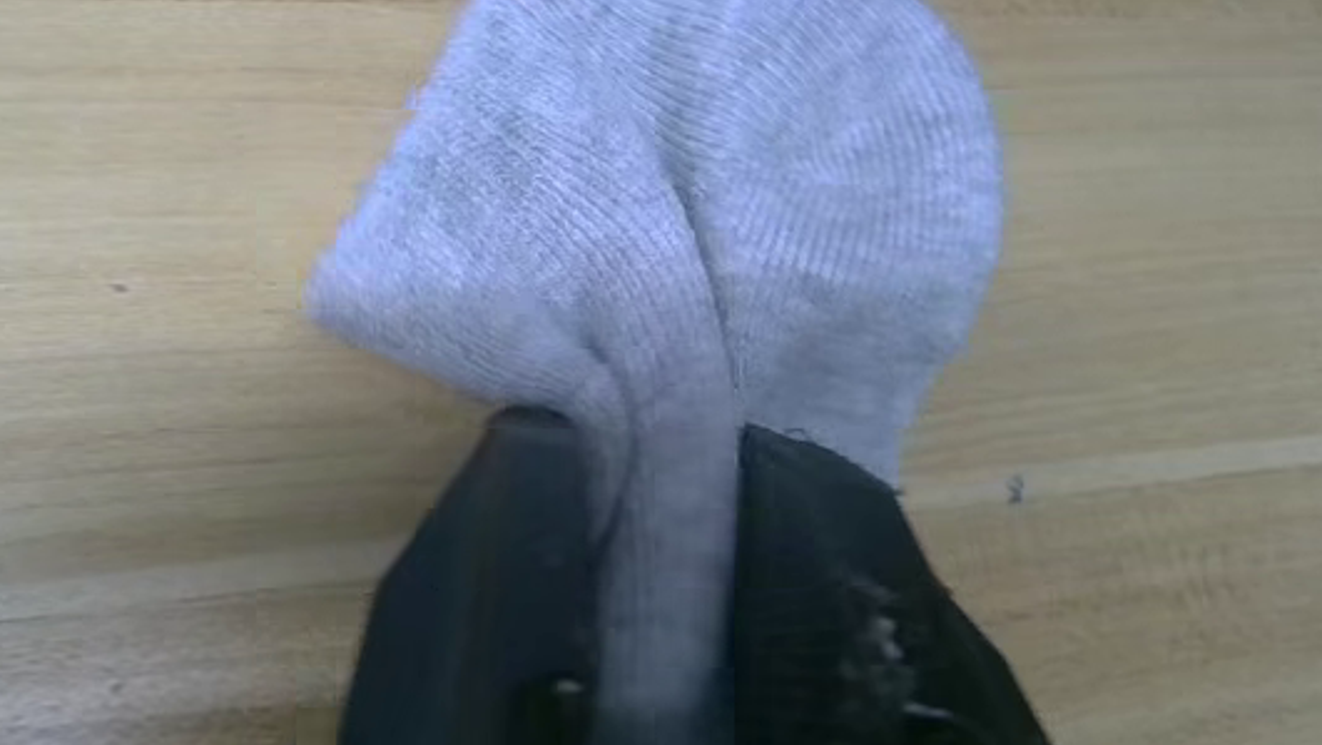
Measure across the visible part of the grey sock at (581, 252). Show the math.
Real size ≈ 6.4 cm
Endpoints: (389, 152), (908, 423)
Apparent size = √((908 - 389)² + (423 - 152)²) = 585 px
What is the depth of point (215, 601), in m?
0.107
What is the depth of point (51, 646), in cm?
10.3
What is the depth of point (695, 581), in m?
0.085
